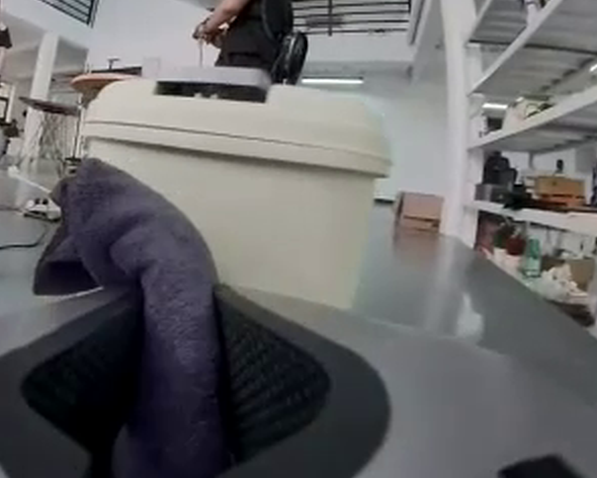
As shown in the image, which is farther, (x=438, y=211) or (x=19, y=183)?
(x=438, y=211)

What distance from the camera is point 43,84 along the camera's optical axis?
3446 mm

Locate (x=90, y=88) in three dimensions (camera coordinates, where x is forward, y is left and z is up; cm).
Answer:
(129.6, 115.1, 81.8)

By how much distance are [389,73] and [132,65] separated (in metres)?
4.69

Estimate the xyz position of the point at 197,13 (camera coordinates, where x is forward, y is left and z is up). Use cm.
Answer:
(354.2, 130.1, 332.0)

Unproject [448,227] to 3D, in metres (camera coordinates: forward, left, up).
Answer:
(2.720, -1.257, 0.042)

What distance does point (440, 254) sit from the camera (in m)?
2.03

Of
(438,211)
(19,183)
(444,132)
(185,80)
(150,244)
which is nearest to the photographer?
(150,244)

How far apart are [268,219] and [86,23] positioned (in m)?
6.43

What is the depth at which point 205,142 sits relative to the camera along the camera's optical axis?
0.14 meters

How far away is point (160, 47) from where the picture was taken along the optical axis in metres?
3.61

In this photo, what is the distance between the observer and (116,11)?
3607 mm

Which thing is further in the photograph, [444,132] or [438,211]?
[444,132]

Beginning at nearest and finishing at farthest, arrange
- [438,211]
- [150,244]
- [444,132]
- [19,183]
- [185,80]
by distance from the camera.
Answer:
1. [150,244]
2. [185,80]
3. [19,183]
4. [438,211]
5. [444,132]

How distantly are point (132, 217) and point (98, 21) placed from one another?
6.26m

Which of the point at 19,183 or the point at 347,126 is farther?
the point at 19,183

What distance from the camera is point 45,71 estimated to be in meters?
3.37

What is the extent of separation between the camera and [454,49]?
244.1 centimetres

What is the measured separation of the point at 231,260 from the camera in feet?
0.54

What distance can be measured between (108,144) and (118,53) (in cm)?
527.9

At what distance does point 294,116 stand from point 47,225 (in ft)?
4.29

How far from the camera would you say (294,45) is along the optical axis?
56.90 inches

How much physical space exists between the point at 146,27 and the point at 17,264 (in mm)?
4760
